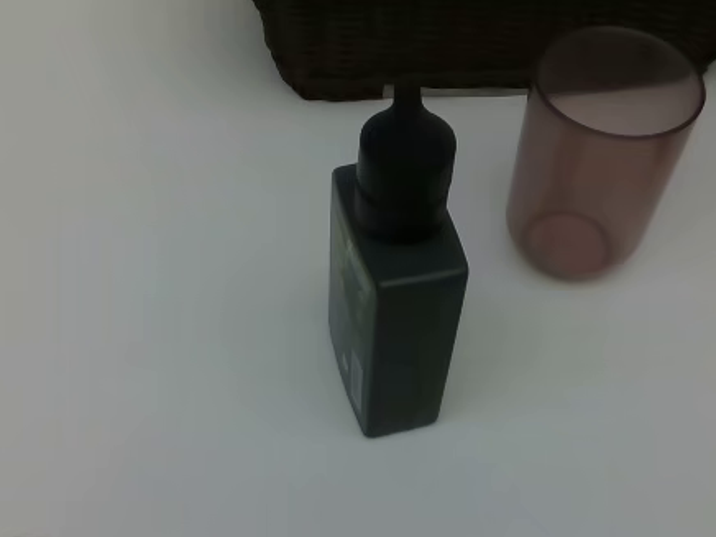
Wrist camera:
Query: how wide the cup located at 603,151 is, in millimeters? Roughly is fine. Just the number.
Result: 65
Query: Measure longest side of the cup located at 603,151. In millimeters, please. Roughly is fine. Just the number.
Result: 112
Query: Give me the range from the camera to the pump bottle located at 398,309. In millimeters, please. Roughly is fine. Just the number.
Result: 342
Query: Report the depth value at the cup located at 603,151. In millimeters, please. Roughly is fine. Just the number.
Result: 389
